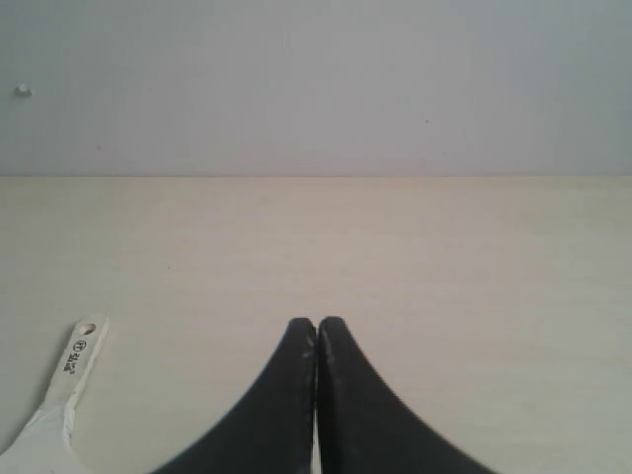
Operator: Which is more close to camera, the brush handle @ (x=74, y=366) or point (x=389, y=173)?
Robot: The brush handle @ (x=74, y=366)
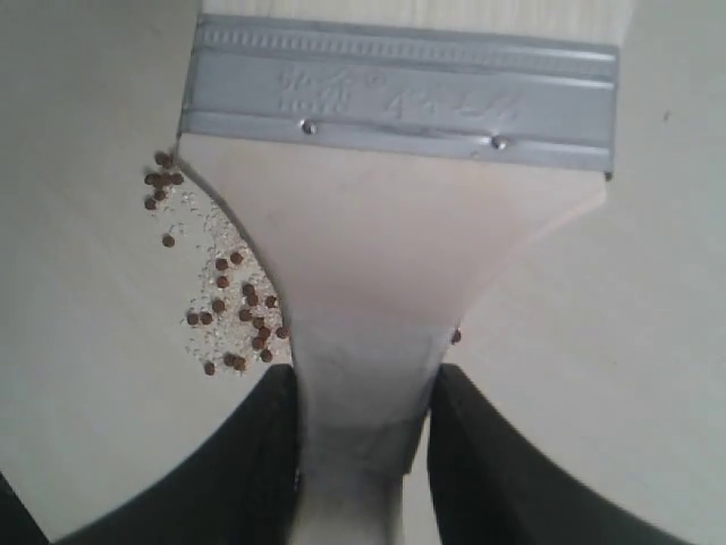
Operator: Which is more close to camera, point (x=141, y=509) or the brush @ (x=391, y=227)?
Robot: Point (x=141, y=509)
